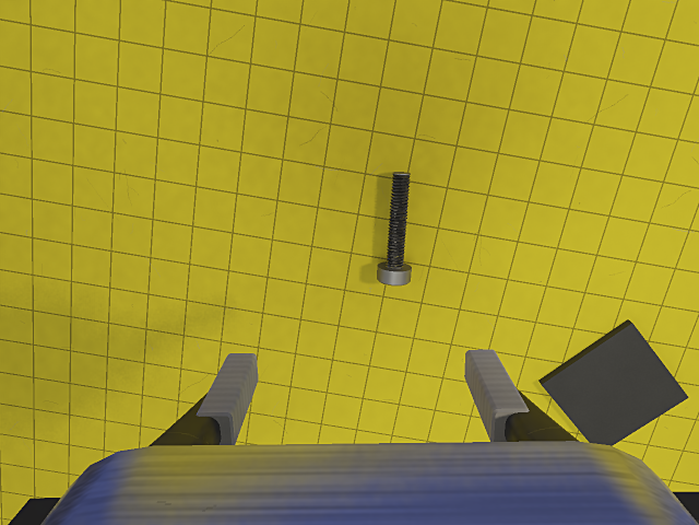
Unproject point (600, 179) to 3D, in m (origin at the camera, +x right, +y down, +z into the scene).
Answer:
(0.108, -0.036, 0.224)

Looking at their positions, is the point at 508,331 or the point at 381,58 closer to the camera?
the point at 381,58

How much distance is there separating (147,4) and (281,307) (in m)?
0.139

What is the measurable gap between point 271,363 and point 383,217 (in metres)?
0.090

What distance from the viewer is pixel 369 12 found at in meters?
0.207

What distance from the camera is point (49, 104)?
22.1 centimetres

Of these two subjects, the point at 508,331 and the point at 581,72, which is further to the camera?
the point at 508,331

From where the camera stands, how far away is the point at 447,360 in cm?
25.0

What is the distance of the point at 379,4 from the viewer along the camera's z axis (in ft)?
0.678

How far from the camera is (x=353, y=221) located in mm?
232

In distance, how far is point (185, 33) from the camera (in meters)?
0.211

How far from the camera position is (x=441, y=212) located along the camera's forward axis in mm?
230

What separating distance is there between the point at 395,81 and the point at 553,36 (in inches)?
2.55

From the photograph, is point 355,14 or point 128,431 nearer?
point 355,14

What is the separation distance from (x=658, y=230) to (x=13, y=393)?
1.041ft

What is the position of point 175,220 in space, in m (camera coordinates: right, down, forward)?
(-0.078, -0.019, 0.234)

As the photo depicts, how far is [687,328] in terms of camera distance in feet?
0.795
